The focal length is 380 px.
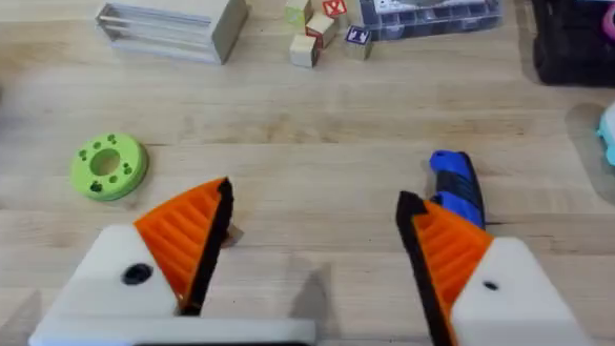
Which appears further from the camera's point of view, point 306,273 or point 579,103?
point 579,103

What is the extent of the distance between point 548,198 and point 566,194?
2.1 cm

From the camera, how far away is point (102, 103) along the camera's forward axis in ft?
1.752

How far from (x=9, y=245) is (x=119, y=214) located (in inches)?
5.15

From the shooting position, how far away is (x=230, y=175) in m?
0.470

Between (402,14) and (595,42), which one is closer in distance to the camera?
(595,42)

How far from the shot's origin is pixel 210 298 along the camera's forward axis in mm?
409

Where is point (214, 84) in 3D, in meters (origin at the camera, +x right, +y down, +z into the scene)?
(-0.128, -0.122, 0.533)

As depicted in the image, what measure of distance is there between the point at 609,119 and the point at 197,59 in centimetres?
52.0

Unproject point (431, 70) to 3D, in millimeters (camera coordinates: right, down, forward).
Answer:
(166, -137, 514)

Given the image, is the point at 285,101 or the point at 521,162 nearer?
the point at 521,162

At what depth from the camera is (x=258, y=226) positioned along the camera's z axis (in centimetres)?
43.9

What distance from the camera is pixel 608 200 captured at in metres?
0.421

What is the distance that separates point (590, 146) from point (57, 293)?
63.0 centimetres

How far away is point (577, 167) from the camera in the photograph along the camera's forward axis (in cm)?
44.0

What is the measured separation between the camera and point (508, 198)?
43.1 centimetres

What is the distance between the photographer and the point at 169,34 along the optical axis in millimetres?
555
